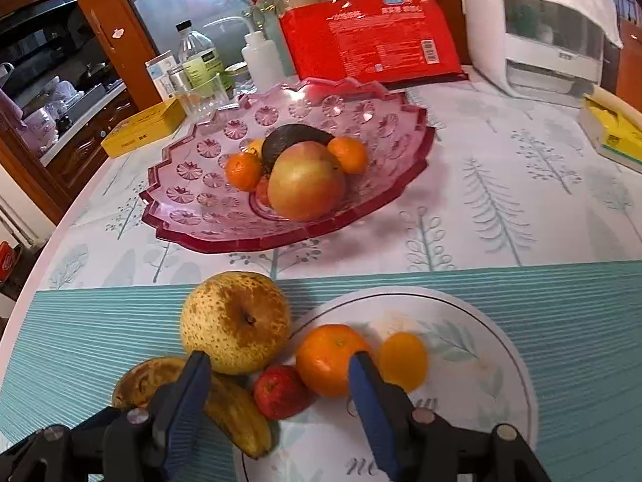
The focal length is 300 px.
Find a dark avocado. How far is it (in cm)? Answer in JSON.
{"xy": [287, 135], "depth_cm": 26.8}
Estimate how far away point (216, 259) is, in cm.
28.1
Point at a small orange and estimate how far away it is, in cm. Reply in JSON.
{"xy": [323, 355], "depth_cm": 16.3}
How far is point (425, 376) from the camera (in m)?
0.16
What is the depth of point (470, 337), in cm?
17.3
